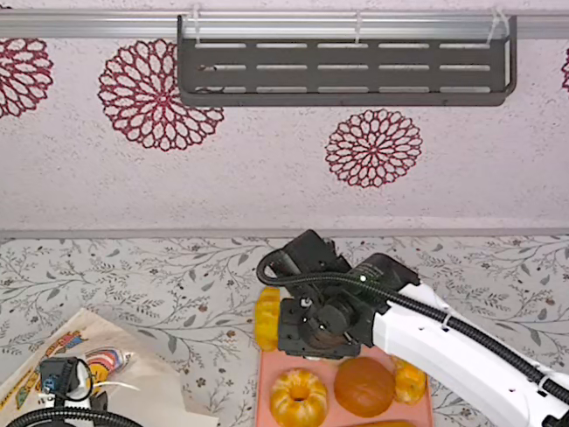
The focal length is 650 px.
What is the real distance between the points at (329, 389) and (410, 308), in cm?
43.9
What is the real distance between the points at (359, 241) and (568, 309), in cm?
38.4
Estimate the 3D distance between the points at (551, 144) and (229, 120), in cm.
56.6
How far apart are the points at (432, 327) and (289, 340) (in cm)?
24.1
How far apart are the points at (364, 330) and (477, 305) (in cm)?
58.6
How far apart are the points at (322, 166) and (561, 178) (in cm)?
44.2
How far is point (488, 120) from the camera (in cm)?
110.4
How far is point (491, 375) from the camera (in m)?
0.54
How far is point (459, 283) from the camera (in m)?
1.17
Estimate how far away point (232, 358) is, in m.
1.07
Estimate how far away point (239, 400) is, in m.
1.02
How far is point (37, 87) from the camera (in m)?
1.04
